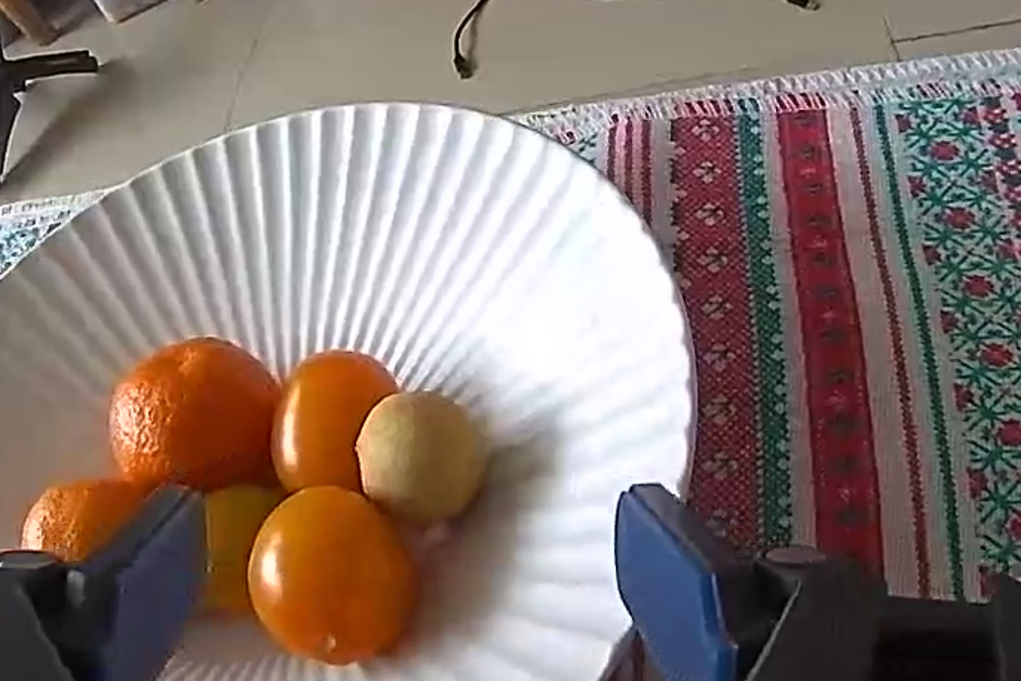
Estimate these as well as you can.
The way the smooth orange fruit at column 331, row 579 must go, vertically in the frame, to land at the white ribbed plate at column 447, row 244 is up.
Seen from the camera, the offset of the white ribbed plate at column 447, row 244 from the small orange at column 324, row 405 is 21 mm to the right, 26 mm up and 23 mm forward.
